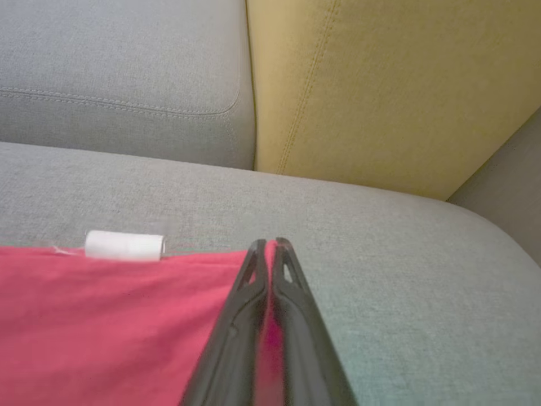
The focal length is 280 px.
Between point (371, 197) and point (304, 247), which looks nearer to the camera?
point (304, 247)

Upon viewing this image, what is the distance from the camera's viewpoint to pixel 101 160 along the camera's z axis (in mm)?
235

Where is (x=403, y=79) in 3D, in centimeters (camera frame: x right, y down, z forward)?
(12.9, -12.0, 28.0)

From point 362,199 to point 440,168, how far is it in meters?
0.173

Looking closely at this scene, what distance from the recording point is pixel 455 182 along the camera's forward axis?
39.6 cm

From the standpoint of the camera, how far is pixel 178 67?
15.37 inches

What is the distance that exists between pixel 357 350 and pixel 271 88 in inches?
12.78

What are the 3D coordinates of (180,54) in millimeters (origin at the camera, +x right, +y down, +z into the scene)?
(-129, -210, 409)

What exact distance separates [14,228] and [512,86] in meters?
0.443

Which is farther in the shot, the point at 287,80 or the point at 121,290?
the point at 287,80

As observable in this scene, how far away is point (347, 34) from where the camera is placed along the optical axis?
0.260m

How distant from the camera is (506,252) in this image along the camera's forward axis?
269 millimetres

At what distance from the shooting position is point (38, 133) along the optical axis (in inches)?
13.02

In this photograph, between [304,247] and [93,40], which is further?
[93,40]

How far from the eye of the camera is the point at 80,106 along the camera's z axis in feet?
1.091

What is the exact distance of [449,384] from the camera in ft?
0.495

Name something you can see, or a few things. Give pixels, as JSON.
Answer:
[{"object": "white label", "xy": [124, 246]}]

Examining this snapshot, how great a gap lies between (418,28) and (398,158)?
0.476 ft
